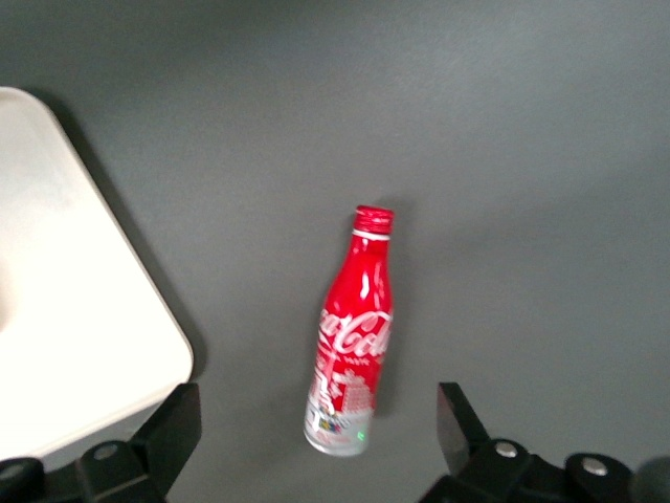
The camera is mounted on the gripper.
The spot at <173, 36> is how far from the camera?
approx. 11.5 inches
Find the depth of the spot at <464, 284>.
approx. 12.6 inches
I wonder if the tray near <73, 315> is further away from the camera than the coke bottle near <351, 340>. Return a boolean.
true
Please report the distance between the lens and the dark table near <523, 126>.
approx. 11.9 inches
I'd like to know how much farther the spot at <606, 384> is than the spot at <345, 407> from where the camera is.
approx. 1.8 inches
What's the camera's distance to the spot at <32, 281>?
approx. 12.5 inches
From this vantage point, how far off is the spot at <158, 97>?
approx. 11.8 inches
